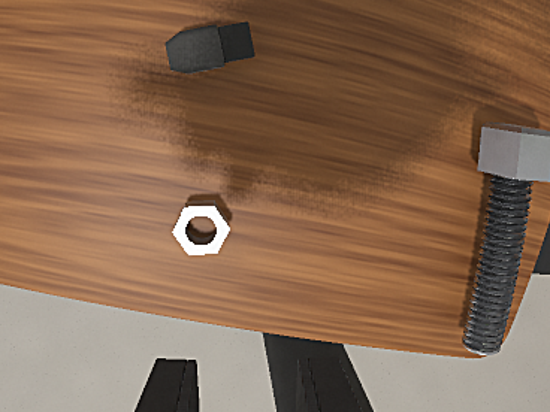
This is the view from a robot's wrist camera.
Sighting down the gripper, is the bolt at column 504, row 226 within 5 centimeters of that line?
no
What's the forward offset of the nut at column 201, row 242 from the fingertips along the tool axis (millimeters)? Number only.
93
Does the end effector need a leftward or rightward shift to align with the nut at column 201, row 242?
left
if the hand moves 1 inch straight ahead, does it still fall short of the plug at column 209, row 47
yes
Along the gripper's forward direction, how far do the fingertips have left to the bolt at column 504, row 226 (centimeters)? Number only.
8.4
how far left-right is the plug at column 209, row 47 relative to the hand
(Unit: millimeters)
13 to the left
